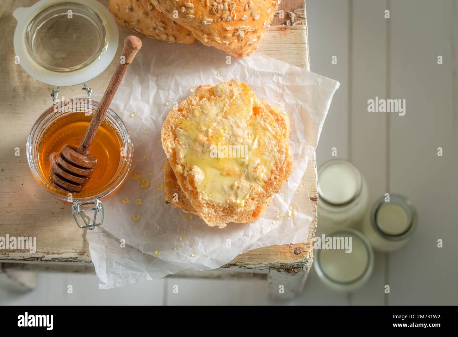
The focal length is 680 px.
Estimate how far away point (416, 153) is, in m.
0.734
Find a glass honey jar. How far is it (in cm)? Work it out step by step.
Location: (101, 147)
Edge pixels: (59, 103), (102, 222)
Span in the image = sqrt((102 - 59)^2 + (222 - 103)^2) = 127 px
True span ≈ 10.2 cm
Depth = focal length * true span / span in the image = 680 * 10.2 / 127 = 54.6 cm
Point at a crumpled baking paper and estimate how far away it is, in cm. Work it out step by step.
Location: (168, 222)
Edge pixels: (115, 286), (272, 59)
Span in the image = sqrt((272 - 115)^2 + (286 - 59)^2) = 276 px
True span ≈ 22.9 cm
Depth = focal length * true span / span in the image = 680 * 22.9 / 276 = 56.4 cm
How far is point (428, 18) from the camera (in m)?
0.728
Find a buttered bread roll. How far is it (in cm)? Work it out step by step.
Location: (227, 152)
Edge pixels: (216, 85), (238, 221)
Span in the image = sqrt((238 - 216)^2 + (221 - 85)^2) = 138 px
True span ≈ 10.7 cm
Depth = focal length * true span / span in the image = 680 * 10.7 / 138 = 52.7 cm
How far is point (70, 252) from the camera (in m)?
0.562
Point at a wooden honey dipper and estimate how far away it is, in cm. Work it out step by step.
Location: (79, 158)
Edge pixels: (62, 189), (136, 36)
Span in the image = sqrt((136 - 62)^2 + (189 - 36)^2) = 170 px
True span ≈ 12.9 cm
Depth = focal length * true span / span in the image = 680 * 12.9 / 170 = 51.6 cm
